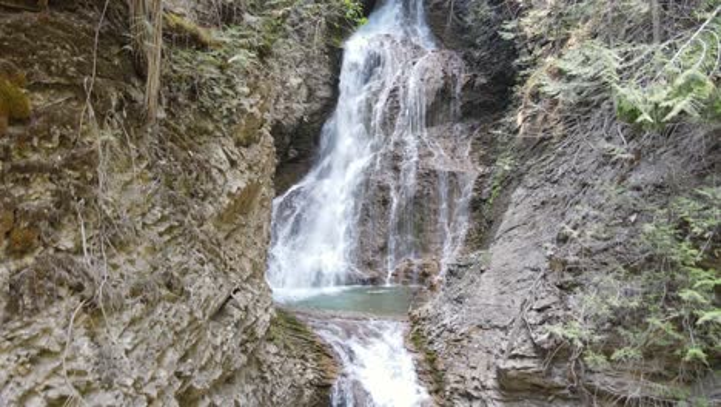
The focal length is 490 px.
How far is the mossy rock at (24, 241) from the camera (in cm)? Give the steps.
Opposite edges: (8, 241), (38, 241)
Actual span ≈ 15.2 cm
Span in the image = 38 - 8 = 30 px
Depth = focal length × actual span / span in the image = 490 × 15.2 / 30 = 248.3 cm
